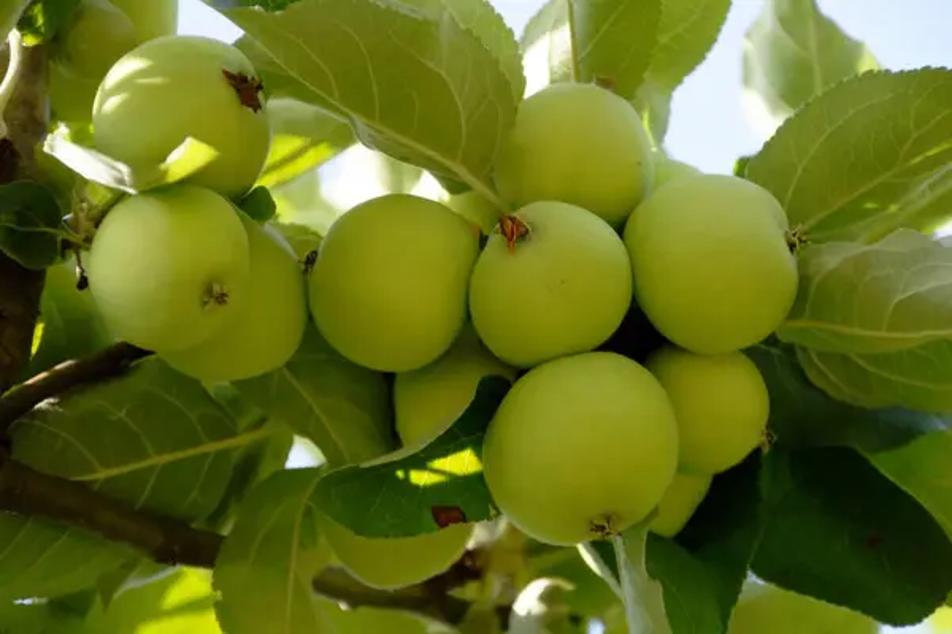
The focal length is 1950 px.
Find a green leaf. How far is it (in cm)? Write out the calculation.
Location: (138, 439)
Opposite edges: (15, 427), (262, 439)
Apparent size = √((262 − 15)² + (439 − 427)²) = 247 px
Actual size ≈ 7.4 cm
Distance from the camera = focal length × actual size / apparent size = 1950 × 7.4 / 247 = 58.4 cm
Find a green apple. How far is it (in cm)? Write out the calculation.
Location: (581, 447)
Opposite edges: (503, 512), (659, 384)
Apparent size = √((659 − 503)² + (512 − 384)²) = 202 px
Actual size ≈ 5.2 cm
Distance from the camera = focal length × actual size / apparent size = 1950 × 5.2 / 202 = 50.2 cm
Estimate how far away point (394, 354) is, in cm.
53.2
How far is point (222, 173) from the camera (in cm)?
51.4
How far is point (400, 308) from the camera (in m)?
0.523
